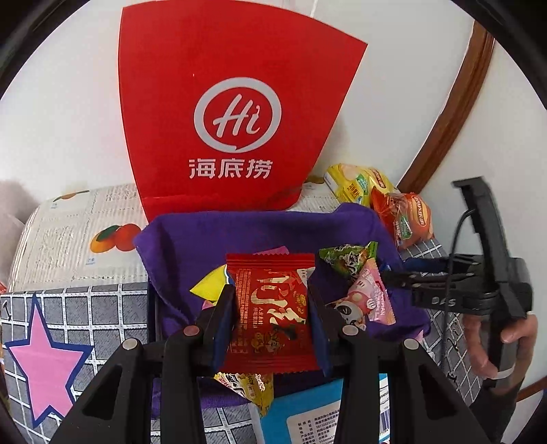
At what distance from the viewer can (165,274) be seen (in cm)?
19.8

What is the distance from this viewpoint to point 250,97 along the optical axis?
0.16 metres

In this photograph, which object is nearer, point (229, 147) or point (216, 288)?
point (216, 288)

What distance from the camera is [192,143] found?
184 millimetres

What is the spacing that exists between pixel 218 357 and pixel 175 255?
0.598 ft

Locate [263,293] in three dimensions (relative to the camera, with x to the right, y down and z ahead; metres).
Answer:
(-0.003, 0.029, 0.104)

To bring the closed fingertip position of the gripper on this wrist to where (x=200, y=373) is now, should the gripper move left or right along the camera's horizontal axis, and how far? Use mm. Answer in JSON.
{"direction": "left", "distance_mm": 25}

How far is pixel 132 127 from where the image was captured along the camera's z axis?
0.473 ft

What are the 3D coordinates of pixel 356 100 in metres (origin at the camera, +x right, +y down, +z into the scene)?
(0.164, -0.258, 0.308)

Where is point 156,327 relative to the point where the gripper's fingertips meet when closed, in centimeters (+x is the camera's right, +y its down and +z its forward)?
(-10.7, 5.1, 3.3)

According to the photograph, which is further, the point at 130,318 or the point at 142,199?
the point at 142,199

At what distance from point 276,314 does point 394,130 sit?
0.51 metres

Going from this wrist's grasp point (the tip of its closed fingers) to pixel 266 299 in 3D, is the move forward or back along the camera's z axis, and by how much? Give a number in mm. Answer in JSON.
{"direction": "back", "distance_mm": 29}

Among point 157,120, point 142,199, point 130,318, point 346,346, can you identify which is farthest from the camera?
point 142,199

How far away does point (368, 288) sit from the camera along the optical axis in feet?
0.65

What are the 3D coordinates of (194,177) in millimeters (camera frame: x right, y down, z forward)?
(-86, -68, 221)

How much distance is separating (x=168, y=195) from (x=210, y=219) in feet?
0.21

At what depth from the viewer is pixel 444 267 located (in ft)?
0.60

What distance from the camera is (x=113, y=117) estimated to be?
0.654ft

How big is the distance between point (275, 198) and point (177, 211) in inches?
5.24

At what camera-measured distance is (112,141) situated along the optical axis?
8.98 inches

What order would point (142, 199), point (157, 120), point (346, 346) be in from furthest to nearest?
point (142, 199) → point (157, 120) → point (346, 346)

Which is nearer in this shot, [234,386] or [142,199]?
[234,386]

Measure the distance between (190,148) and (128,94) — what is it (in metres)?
0.09

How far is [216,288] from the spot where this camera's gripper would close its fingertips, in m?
0.06

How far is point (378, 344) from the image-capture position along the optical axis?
2.67 inches

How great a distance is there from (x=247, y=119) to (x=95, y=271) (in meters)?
0.25
